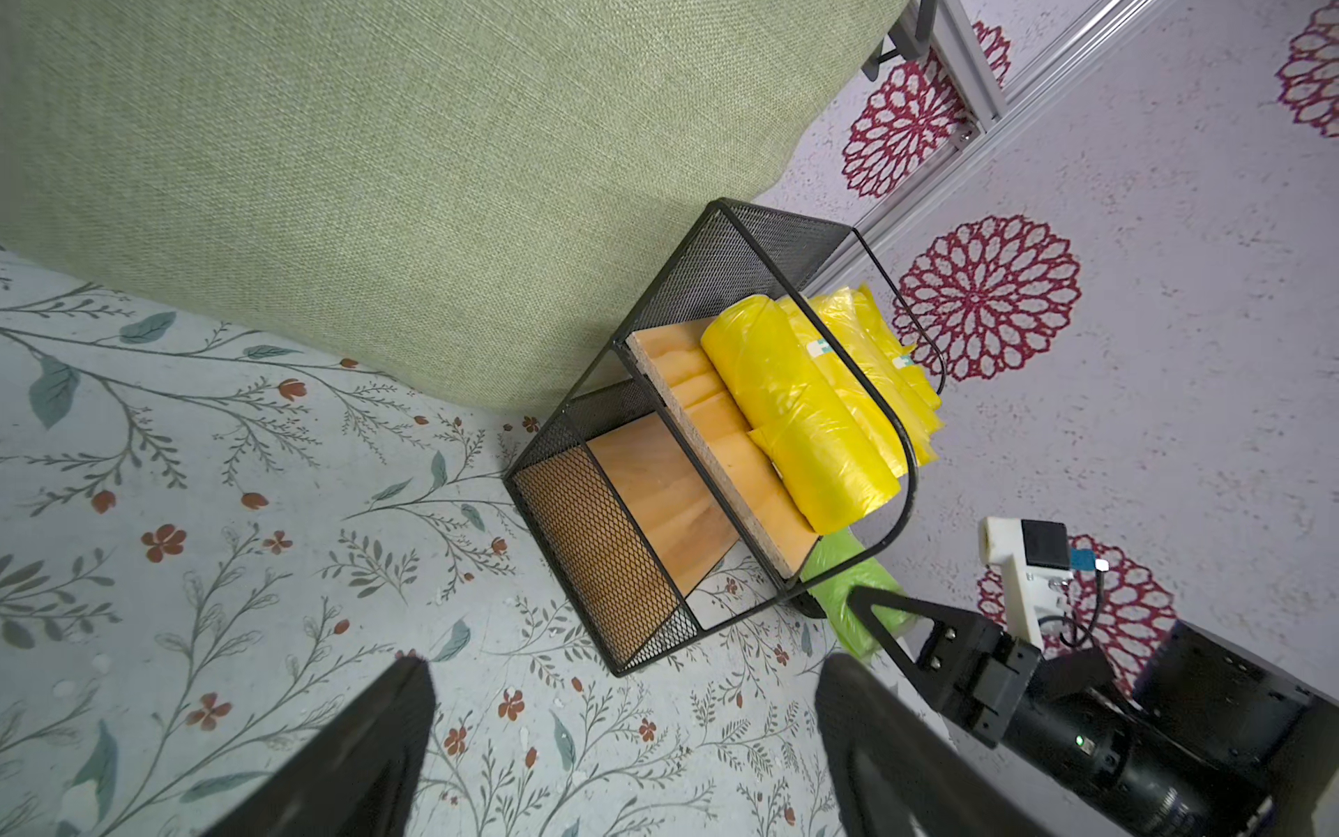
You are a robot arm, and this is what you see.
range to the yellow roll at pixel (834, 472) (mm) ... 252
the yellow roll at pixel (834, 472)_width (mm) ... 51
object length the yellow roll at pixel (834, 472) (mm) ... 132
